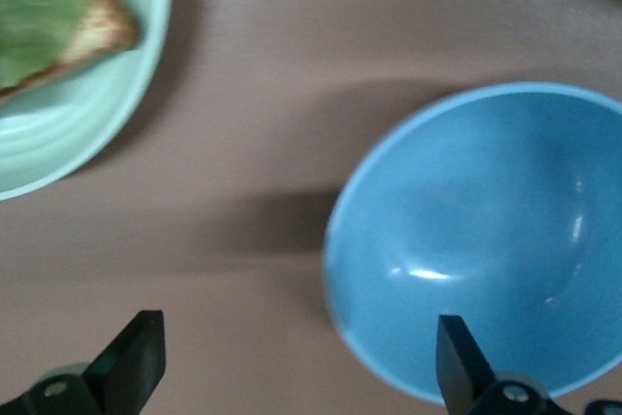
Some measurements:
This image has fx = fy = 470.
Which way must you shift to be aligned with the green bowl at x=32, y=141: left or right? Left.
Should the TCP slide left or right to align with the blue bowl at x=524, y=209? Right.
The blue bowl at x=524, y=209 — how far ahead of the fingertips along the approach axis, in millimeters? 54 mm.
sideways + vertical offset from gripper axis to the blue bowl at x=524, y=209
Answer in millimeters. Right 101 mm; up 36 mm.
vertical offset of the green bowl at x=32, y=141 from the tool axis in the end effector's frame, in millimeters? Up 69 mm.
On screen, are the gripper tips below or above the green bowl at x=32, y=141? Below.
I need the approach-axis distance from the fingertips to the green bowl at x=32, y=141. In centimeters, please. 4.3 cm.
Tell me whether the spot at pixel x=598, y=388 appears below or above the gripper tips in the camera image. Below.
